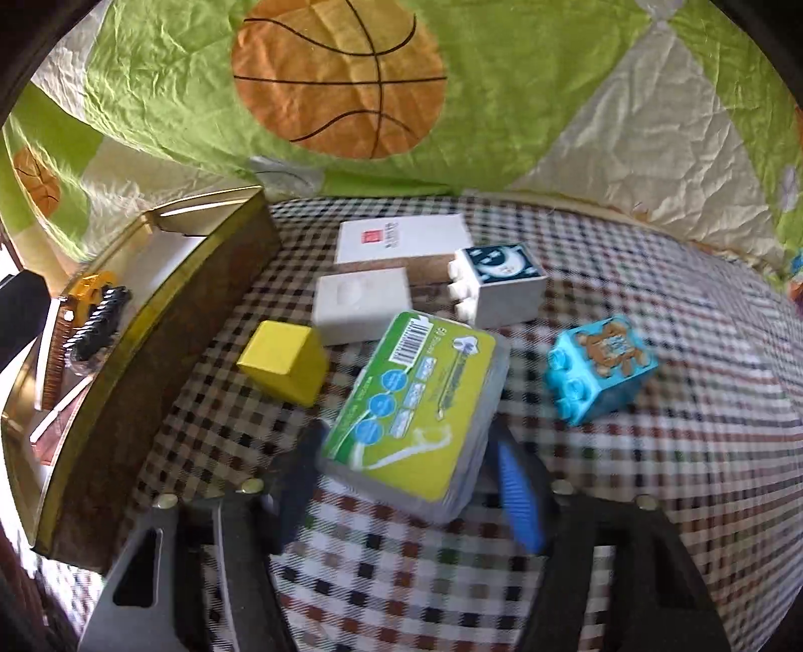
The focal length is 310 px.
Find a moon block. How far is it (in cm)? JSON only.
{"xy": [502, 281], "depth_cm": 13.4}
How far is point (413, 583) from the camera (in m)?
0.086
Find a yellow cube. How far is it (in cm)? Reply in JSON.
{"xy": [284, 359], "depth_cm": 11.6}
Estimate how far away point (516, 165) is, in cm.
19.1
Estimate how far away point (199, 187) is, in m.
0.250
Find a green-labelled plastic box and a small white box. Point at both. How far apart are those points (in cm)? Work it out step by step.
Green-labelled plastic box: at (417, 401), depth ≈ 11.0 cm
Small white box: at (364, 304), depth ≈ 14.4 cm
Difference in the image plane ≈ 4.6 cm
Depth difference = 14.4 - 11.0 = 3.4 cm
Distance = √(difference in the image plane² + depth difference²) = √(4.6² + 3.4²) = 5.7 cm
